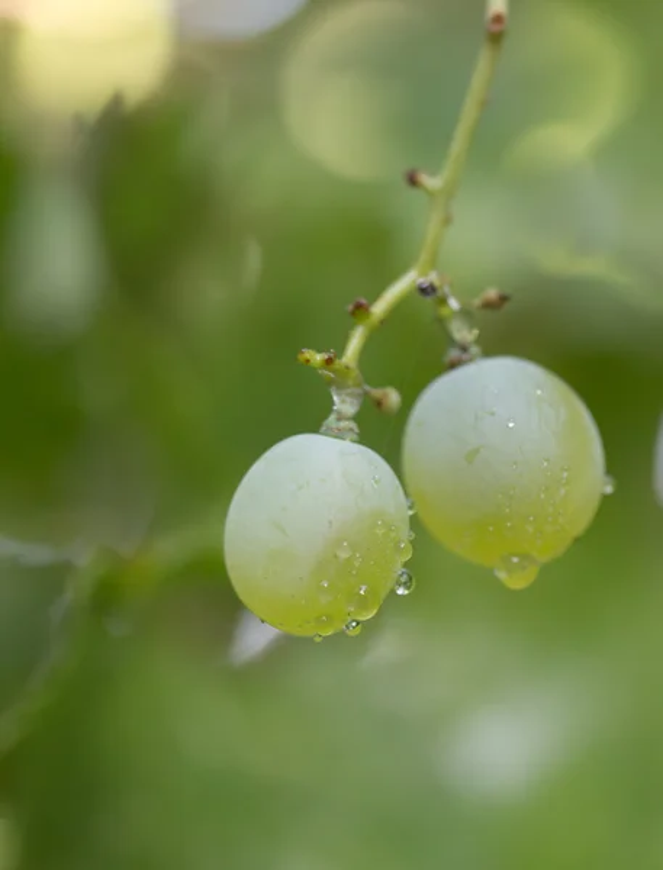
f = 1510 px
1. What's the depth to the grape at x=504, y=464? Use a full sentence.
The distance from the camera to the grape at x=504, y=464 is 13.5 cm.
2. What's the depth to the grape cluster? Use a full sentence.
The distance from the camera to the grape cluster is 13.7 cm.
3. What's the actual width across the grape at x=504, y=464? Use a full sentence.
Measured across, the grape at x=504, y=464 comes to 1.8 cm.
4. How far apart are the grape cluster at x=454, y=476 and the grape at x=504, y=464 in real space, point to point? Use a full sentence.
Taking depth into account, the grape cluster at x=454, y=476 and the grape at x=504, y=464 are 0.5 cm apart.
